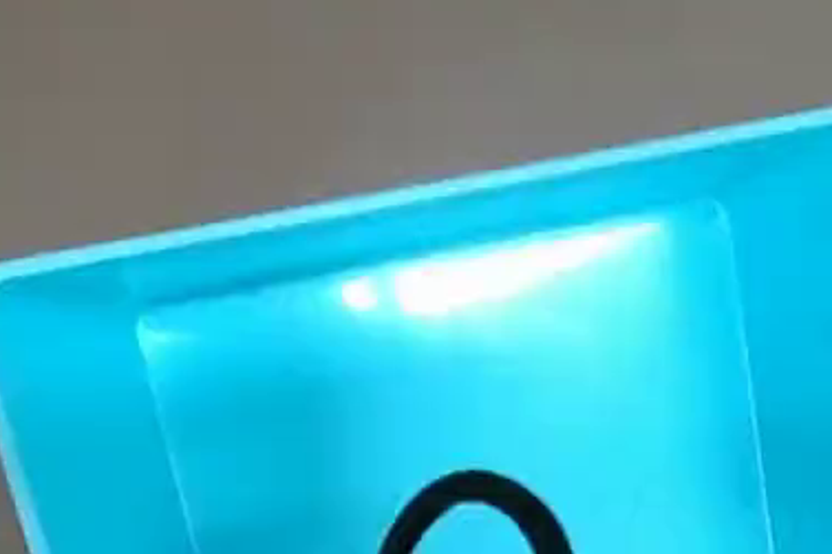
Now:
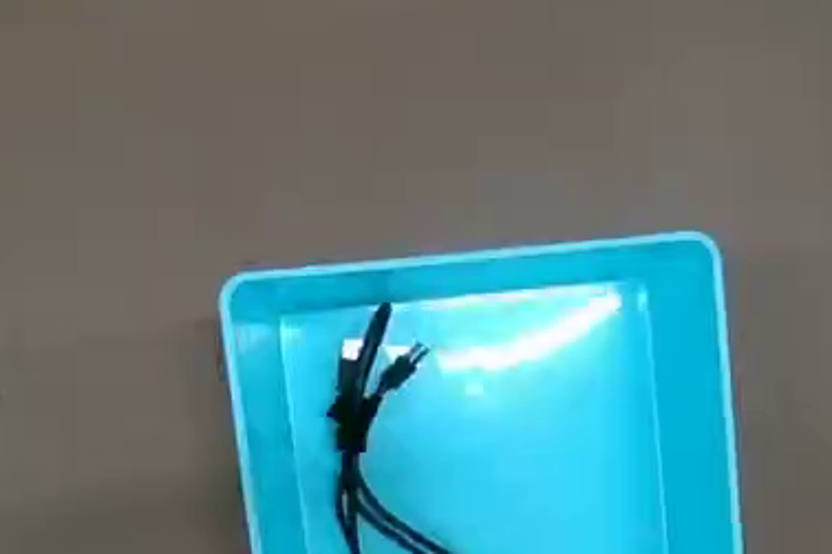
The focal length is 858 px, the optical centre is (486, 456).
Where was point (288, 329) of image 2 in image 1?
[150, 337]
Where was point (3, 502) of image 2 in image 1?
out of view
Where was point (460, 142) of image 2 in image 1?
out of view
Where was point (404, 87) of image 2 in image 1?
out of view
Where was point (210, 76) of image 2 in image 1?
out of view
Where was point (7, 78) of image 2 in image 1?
out of view
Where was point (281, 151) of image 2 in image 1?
[96, 31]
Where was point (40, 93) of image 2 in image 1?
out of view
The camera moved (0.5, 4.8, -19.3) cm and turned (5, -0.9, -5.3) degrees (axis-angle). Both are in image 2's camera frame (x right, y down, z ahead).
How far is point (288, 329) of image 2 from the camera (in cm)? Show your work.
Same point in image 1: (150, 337)
Lens distortion: small
Without the rotation = (150, 337) rotated by (-5, 0.9, 5.3) degrees = (177, 384)
Shift in x = 177 − 288 = -111 px
Pixels from centre = 177 − 486 = -309 px
Depth = (focal length × move right − pixels from centre × move ahead) ÷ shift = (858 × 0.5 − (-309) × (-19.3)) ÷ (-111) = (429 − 5963.7) ÷ (-111) = -5534.7 ÷ (-111) = 49.9 cm
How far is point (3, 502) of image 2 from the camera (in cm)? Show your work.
Same point in image 1: out of view, so can't triangulate
Estimated depth ≈ 49.4 cm
